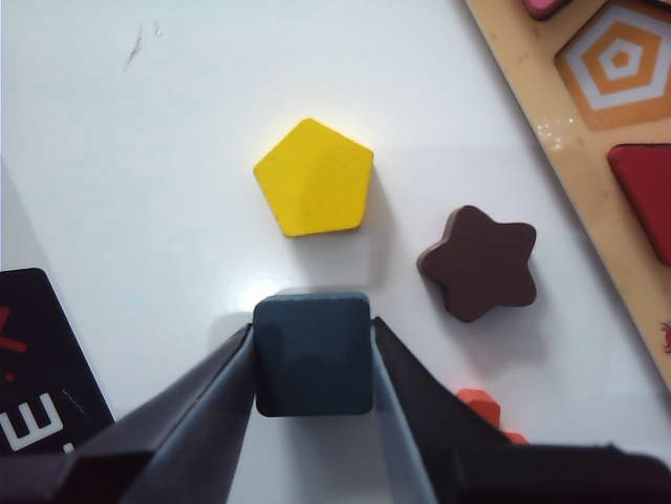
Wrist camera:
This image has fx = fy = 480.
<question>whats closer to the camera point x=16, y=403 or point x=77, y=265</question>
<answer>Point x=77, y=265</answer>
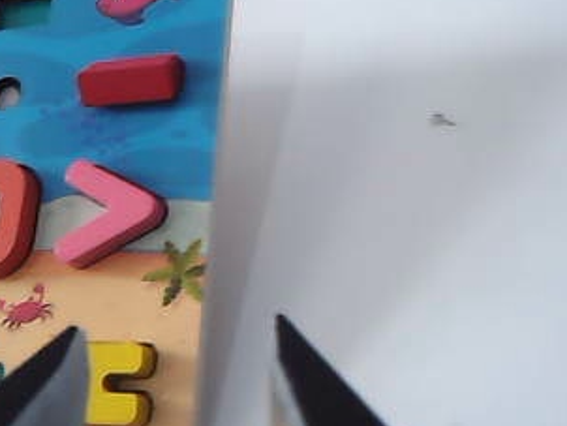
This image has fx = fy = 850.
<question>whats closer to the camera point x=256, y=130 or point x=479, y=391</question>
<answer>Point x=479, y=391</answer>
